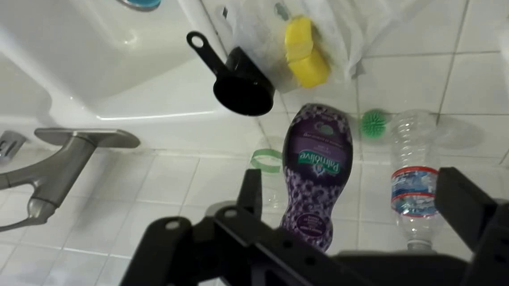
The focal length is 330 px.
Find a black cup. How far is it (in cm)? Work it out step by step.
Position in the image: (243, 95)
Opposite edges: (213, 86), (247, 55)
Size in pixels = sqrt((247 - 213)^2 + (86 - 55)^2) = 46 px
True size ≈ 5.5 cm
Depth = focal length * true size / size in pixels = 330 * 5.5 / 46 = 39.5 cm
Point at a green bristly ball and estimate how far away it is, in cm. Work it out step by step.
Position in the image: (373, 123)
Opposite edges: (372, 138), (374, 109)
Size in pixels = sqrt((374 - 372)^2 + (138 - 109)^2) = 29 px
True size ≈ 4.3 cm
Depth = focal length * true size / size in pixels = 330 * 4.3 / 29 = 48.9 cm
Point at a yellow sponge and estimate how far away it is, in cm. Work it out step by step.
Position in the image: (309, 53)
Opposite edges: (290, 20), (316, 85)
Size in pixels = sqrt((316 - 290)^2 + (85 - 20)^2) = 70 px
True size ≈ 8.3 cm
Depth = focal length * true size / size in pixels = 330 * 8.3 / 70 = 39.1 cm
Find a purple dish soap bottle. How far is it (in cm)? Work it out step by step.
Position in the image: (318, 154)
Opposite edges: (282, 166), (345, 184)
Size in pixels = sqrt((345 - 282)^2 + (184 - 166)^2) = 66 px
True size ≈ 8.9 cm
Depth = focal length * true size / size in pixels = 330 * 8.9 / 66 = 44.5 cm
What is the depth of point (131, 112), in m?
0.626
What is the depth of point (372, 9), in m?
0.328
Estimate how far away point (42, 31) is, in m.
0.603
